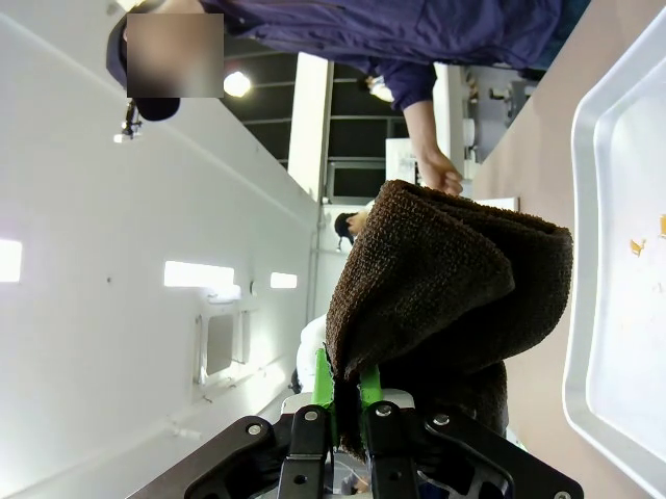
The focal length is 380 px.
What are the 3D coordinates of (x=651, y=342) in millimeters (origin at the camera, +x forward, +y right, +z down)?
(239, 275, 74)

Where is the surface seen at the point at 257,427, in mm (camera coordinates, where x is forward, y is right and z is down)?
(94, -20, 46)

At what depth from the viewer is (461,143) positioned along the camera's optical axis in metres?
1.914

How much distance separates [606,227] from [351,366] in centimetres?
37.2

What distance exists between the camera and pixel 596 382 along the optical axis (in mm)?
324

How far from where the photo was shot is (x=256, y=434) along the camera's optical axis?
91 mm

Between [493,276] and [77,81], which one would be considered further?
[77,81]

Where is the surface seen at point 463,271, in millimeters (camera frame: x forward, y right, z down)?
(101, 36, 4)

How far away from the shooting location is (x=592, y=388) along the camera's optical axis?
329 millimetres

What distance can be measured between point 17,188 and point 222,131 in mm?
2097

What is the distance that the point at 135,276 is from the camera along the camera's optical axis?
209.9 centimetres

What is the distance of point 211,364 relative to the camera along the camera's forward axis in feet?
9.877

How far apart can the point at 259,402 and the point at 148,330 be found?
2.145 metres

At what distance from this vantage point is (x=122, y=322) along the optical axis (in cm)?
196.2

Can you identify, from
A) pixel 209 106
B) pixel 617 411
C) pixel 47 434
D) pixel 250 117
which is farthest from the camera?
pixel 250 117

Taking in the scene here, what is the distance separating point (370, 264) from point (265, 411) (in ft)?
14.823

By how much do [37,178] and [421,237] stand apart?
73.89 inches

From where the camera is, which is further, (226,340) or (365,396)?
(226,340)

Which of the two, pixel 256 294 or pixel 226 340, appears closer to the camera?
pixel 226 340

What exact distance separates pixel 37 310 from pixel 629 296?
195.2cm

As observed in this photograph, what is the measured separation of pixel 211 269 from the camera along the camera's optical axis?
3040 mm

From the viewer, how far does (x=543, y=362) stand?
0.498 meters

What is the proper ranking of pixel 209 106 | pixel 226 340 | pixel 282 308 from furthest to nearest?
pixel 282 308 → pixel 226 340 → pixel 209 106
